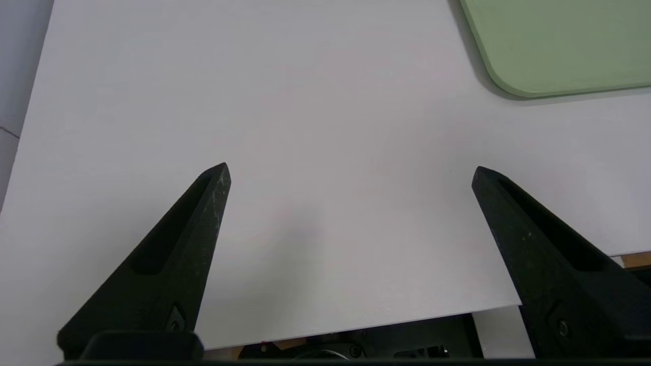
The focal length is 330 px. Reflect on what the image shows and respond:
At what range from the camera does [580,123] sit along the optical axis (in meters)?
0.29

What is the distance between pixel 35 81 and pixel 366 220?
330mm

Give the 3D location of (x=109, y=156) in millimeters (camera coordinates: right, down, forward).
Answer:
(-182, -24, 274)

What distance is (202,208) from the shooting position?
0.09 metres

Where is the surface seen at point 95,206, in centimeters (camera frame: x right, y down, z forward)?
(-18.2, 1.7, 25.7)

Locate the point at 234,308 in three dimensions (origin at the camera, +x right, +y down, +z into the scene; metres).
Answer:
(-0.064, 0.087, 0.230)

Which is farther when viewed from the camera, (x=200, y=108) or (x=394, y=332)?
(x=200, y=108)

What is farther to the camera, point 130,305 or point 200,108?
point 200,108

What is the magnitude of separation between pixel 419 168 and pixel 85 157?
28.0 centimetres

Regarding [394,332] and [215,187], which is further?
[394,332]

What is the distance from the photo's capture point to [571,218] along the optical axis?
0.26 metres

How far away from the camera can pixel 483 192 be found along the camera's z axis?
11.4 centimetres

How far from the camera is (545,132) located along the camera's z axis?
0.941 ft

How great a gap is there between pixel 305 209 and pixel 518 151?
188 millimetres

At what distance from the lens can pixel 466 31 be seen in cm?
33.2

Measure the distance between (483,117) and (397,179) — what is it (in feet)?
0.34

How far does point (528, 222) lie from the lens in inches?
3.57

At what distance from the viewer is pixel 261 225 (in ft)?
0.83

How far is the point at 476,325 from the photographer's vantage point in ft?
0.75

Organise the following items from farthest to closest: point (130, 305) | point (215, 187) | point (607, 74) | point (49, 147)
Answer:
point (607, 74) → point (49, 147) → point (215, 187) → point (130, 305)

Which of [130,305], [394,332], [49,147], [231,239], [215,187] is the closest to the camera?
[130,305]

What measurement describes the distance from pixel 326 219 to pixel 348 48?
0.17 m

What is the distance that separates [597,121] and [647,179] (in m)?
0.06
